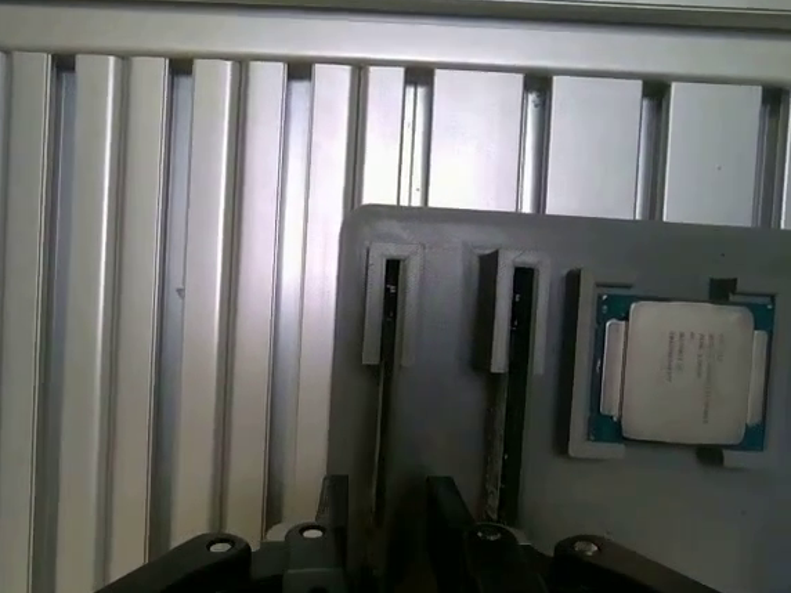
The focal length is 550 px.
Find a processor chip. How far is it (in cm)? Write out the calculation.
Location: (687, 350)
Endpoints: (682, 443), (692, 303)
Size in the image = sqrt((692 - 682)^2 + (443 - 303)^2) = 140 px
Physical size: about 4.2 cm
Distance = focal length * physical size / size in the image = 550 * 4.2 / 140 = 16.5 cm
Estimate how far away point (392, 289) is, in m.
0.160
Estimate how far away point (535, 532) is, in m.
0.176
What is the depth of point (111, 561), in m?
0.182
